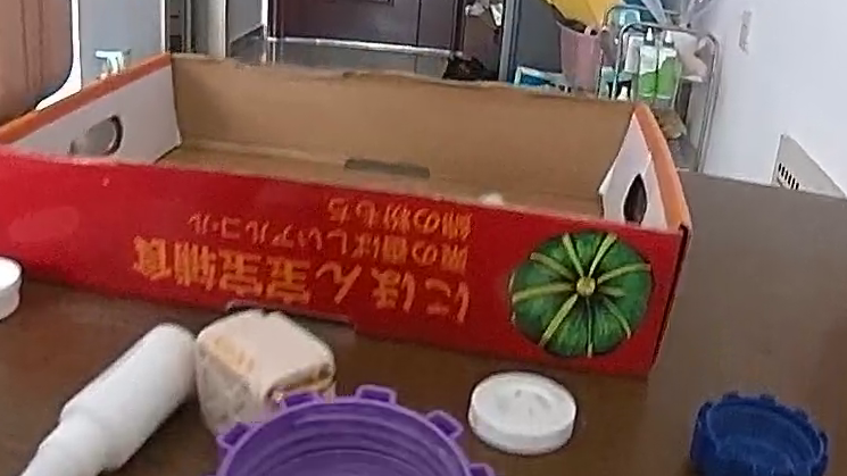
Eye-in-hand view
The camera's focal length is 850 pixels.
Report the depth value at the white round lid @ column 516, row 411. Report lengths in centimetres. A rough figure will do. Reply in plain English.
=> Depth: 31 cm.
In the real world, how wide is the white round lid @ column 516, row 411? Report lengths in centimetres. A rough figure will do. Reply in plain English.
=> Something like 4 cm.
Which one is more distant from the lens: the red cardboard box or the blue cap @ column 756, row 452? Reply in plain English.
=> The red cardboard box lies farther out.
